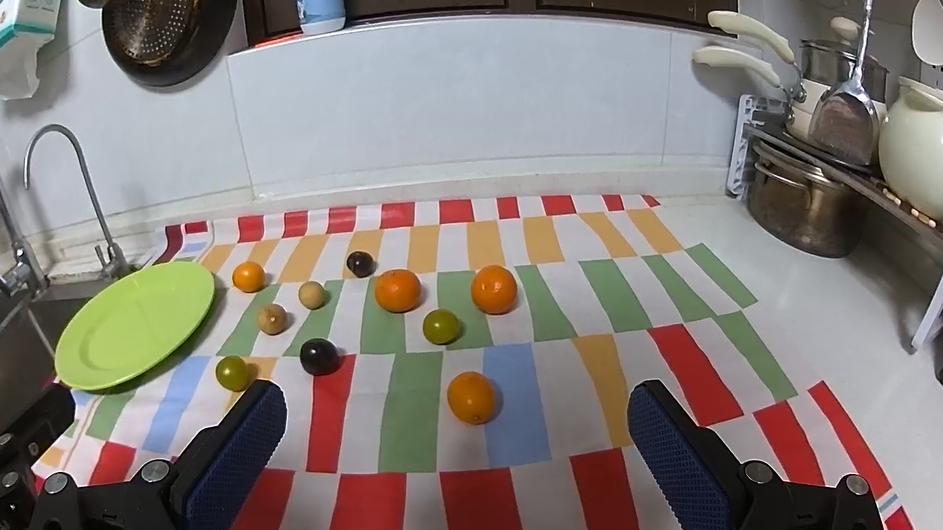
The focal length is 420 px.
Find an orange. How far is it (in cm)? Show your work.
Position in the image: (493, 289)
Endpoints: (493, 265), (493, 314)
Apparent span = 314 - 265 = 49 px
Real span ≈ 4.2 cm
Depth = focal length × real span / apparent span = 420 × 4.2 / 49 = 36.0 cm
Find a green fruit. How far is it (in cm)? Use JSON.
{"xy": [441, 326], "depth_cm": 32.3}
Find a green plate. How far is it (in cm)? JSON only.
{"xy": [137, 319], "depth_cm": 36.1}
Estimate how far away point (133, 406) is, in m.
0.261
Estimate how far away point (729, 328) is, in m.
0.311
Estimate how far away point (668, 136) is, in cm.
53.2
